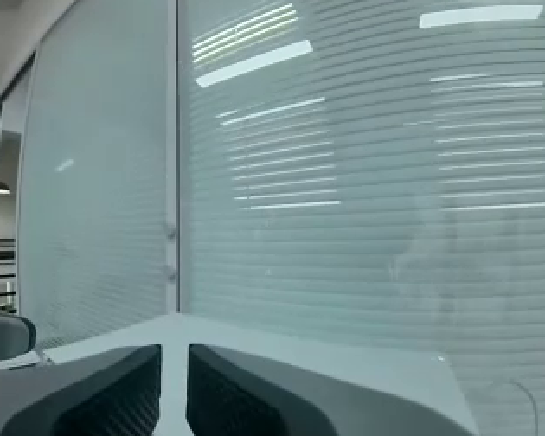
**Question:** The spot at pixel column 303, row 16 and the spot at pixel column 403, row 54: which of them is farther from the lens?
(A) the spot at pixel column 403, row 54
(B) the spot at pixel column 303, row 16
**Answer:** B

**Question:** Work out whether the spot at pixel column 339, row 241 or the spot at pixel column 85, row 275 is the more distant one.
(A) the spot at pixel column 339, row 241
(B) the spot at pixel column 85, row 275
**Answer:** B

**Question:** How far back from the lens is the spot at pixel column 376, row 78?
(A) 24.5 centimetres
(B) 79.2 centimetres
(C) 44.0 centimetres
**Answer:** C

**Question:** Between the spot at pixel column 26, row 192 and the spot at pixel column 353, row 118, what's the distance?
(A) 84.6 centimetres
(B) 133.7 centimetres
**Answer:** B

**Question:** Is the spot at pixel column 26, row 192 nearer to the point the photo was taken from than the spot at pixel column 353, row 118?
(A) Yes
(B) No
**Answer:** B

